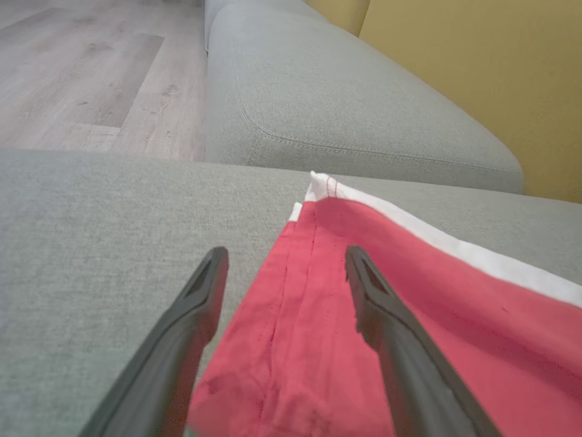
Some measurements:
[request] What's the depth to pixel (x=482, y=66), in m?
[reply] Looks like 0.708 metres.
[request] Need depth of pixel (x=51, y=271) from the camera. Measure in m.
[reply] The camera is 0.124 metres from pixel (x=51, y=271).
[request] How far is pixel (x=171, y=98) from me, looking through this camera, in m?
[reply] 1.166 metres.
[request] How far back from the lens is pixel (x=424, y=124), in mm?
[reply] Looks like 501 millimetres.
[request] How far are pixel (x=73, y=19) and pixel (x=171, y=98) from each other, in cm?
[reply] Estimated: 114.3 centimetres.
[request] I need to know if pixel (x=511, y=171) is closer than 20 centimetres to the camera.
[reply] no
